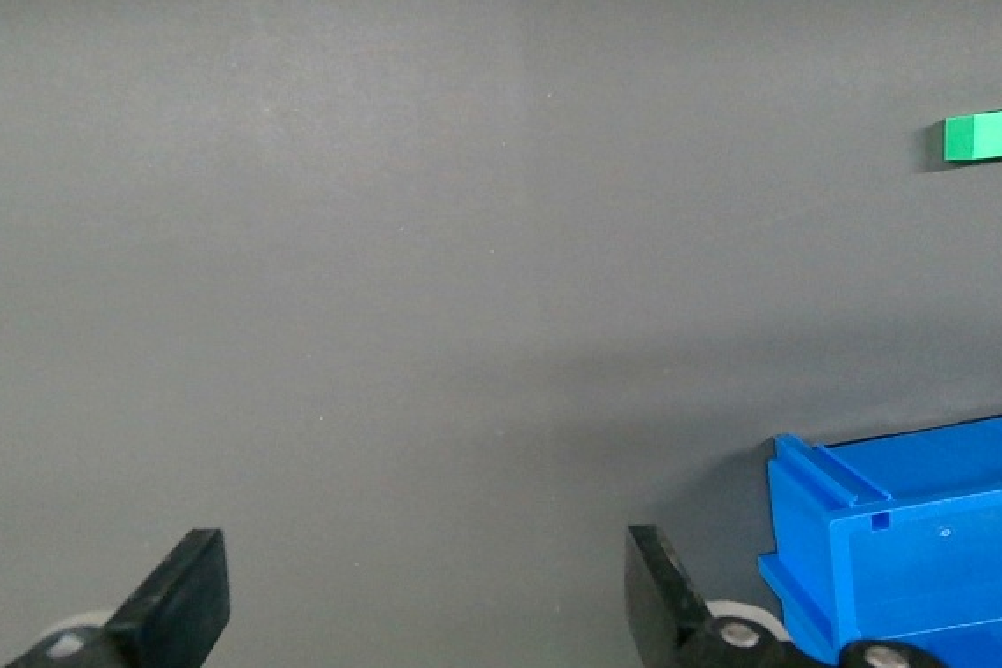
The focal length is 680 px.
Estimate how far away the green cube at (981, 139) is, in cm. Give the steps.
Physical span ≈ 3.8 cm
Edges: (979, 113), (984, 160)
Span in pixels = √((984 − 979)² + (160 − 113)²) = 47 px
Depth = focal length × physical span / span in pixels = 680 × 3.8 / 47 = 55.0 cm
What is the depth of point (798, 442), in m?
0.595
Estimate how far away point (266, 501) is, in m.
0.616
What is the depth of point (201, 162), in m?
0.566
